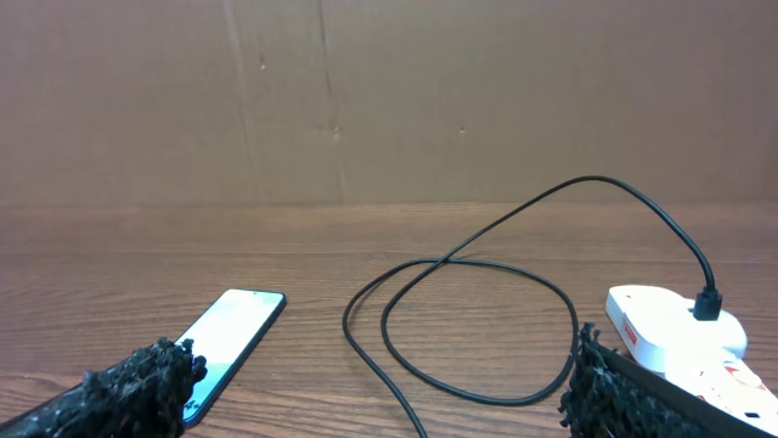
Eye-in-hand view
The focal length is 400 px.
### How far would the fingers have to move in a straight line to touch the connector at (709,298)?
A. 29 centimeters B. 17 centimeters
A

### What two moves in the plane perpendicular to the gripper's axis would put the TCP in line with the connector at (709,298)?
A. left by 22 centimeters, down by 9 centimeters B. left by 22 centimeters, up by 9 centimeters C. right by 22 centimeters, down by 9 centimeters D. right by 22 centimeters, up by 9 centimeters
C

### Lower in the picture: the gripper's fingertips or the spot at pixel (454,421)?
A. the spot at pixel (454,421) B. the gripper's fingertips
A

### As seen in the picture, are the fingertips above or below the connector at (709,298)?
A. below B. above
A

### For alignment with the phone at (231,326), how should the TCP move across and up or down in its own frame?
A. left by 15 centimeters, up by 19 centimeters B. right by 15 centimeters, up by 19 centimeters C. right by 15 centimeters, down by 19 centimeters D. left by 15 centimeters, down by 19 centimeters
D

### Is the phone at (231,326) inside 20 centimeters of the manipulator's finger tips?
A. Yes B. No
B

